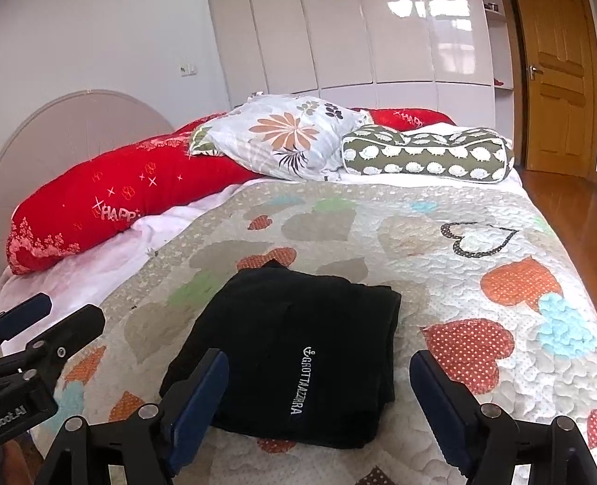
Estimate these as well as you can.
depth to the spot at x=531, y=404 ... 15 cm.
depth to the spot at x=83, y=385 ... 27 cm.
depth to the spot at x=528, y=129 ... 179 cm.
